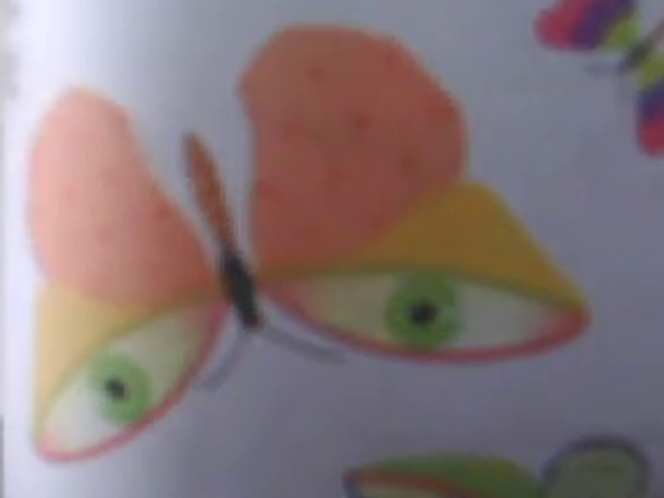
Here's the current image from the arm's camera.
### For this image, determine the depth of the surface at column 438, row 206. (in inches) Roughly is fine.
~3 in

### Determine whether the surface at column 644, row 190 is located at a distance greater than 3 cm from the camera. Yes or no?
Yes

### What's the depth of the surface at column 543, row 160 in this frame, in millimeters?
~67 mm

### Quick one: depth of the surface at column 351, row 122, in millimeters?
~66 mm

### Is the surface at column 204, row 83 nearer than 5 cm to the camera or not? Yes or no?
No

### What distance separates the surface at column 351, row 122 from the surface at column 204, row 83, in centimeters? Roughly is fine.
~1 cm

